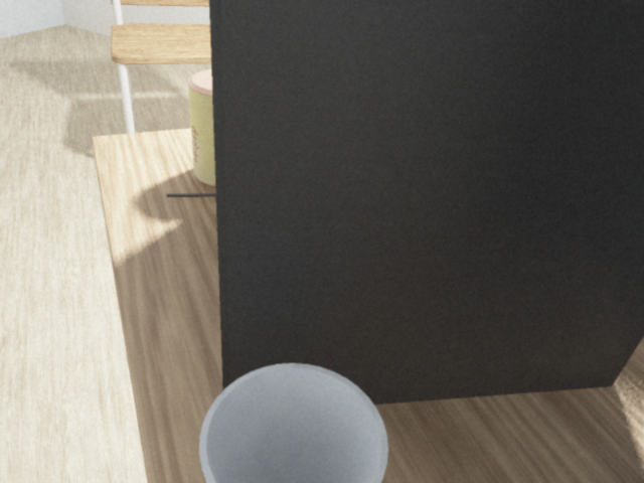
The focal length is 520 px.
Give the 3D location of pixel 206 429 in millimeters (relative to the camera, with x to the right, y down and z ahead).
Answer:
(-51, 84, 232)

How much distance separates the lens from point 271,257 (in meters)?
0.270

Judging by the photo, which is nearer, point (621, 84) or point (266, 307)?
point (621, 84)

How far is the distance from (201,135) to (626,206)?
1.295 feet

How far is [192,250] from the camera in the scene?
0.481 meters

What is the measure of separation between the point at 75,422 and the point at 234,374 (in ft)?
3.321

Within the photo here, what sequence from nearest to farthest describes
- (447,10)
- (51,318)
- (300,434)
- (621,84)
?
(447,10)
(621,84)
(300,434)
(51,318)

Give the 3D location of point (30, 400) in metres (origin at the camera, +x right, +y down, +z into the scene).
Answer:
(-0.659, 0.361, 1.181)

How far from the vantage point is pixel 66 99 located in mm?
2539

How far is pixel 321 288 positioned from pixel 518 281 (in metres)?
0.119

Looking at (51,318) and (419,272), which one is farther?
(51,318)

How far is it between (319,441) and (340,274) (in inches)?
3.61

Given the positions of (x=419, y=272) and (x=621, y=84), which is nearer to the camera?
(x=621, y=84)

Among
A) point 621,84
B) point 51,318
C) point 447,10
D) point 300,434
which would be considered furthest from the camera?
point 51,318

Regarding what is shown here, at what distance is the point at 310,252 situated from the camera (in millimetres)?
272

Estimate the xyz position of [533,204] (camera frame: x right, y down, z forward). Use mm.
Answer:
(112, -19, 276)

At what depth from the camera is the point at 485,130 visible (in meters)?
0.245

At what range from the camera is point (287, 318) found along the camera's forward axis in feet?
0.978

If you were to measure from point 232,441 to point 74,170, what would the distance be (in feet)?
6.560

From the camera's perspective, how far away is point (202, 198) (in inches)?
21.78

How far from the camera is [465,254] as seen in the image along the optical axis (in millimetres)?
290

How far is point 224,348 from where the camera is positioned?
31.0 centimetres

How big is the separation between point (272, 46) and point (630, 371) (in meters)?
0.374
